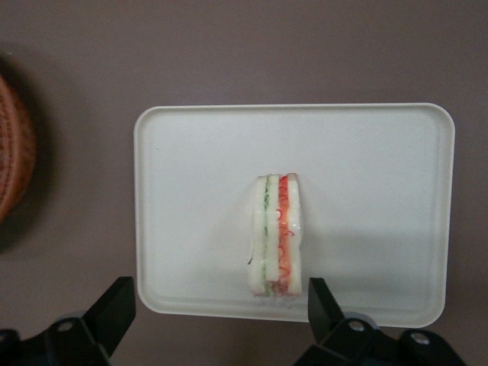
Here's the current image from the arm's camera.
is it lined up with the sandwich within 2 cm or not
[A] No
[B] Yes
A

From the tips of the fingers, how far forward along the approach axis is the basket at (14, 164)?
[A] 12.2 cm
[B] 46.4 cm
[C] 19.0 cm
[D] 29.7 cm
C

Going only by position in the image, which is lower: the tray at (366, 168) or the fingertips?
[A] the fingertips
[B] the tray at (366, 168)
A

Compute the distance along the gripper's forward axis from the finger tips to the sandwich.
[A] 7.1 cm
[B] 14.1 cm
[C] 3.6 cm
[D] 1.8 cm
B

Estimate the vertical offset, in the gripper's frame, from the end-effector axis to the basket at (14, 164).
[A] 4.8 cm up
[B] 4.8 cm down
A

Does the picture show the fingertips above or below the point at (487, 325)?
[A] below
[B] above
B

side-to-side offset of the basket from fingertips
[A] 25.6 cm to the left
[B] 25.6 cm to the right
A

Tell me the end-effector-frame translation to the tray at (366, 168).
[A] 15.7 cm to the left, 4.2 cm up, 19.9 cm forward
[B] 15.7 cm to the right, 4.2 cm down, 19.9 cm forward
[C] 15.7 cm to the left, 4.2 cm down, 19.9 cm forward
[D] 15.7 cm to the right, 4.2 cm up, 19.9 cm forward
D

